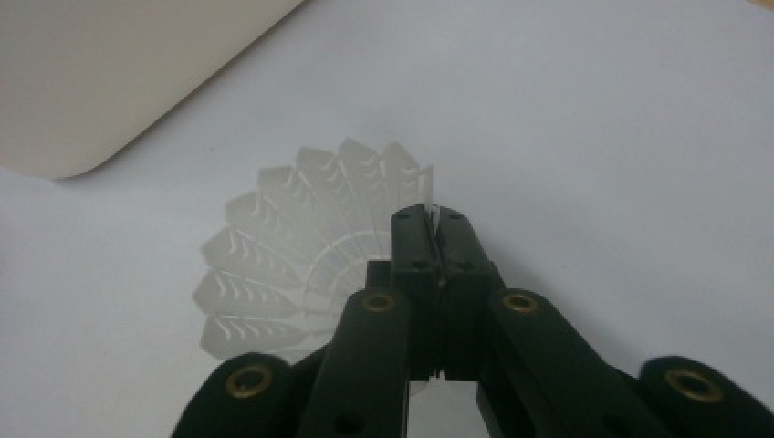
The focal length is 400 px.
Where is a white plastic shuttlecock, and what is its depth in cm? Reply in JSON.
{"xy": [302, 238], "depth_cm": 18.3}
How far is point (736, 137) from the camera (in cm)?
19.1
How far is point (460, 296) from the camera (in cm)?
8.0
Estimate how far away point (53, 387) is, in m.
0.166
